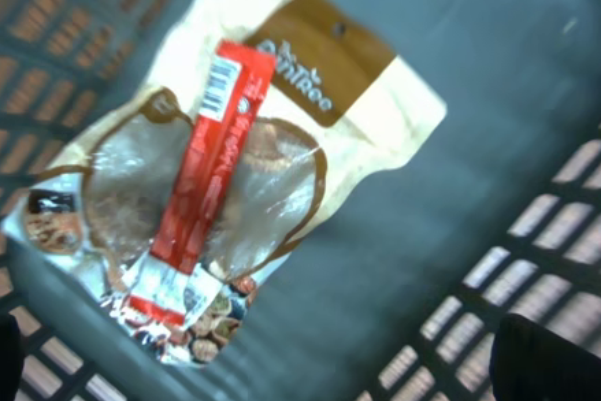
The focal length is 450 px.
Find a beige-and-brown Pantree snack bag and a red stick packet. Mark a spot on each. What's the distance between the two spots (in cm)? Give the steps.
Beige-and-brown Pantree snack bag: at (352, 111), depth ≈ 24.5 cm
Red stick packet: at (243, 66), depth ≈ 23.6 cm
Difference in the image plane ≈ 6.4 cm
Depth difference = 24.5 − 23.6 = 0.9 cm
Total distance = √(difference in the image plane² + depth difference²) = √(6.4² + 0.9²) = 6.5 cm
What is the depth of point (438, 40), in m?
0.26
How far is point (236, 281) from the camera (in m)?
0.26
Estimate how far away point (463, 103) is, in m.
0.26
